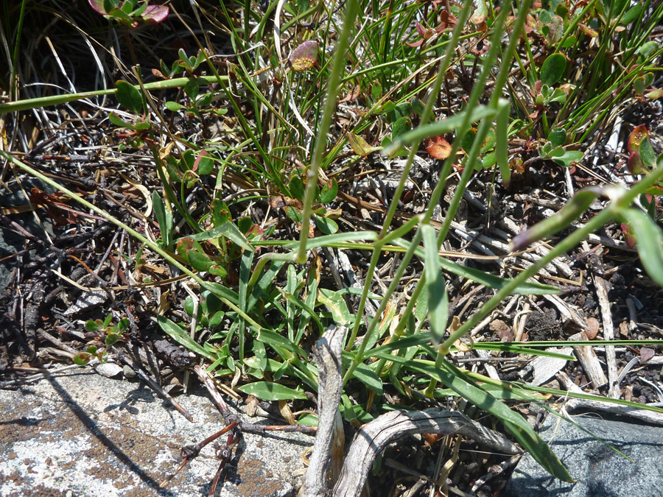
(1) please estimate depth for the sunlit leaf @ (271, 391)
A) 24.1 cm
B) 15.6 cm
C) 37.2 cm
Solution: A
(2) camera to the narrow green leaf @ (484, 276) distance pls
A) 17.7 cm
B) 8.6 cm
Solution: A
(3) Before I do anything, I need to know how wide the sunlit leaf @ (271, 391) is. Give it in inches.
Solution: 0.3 in
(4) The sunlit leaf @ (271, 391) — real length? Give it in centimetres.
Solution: 2.7 cm
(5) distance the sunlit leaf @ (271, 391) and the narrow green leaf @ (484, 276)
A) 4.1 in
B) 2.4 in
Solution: A
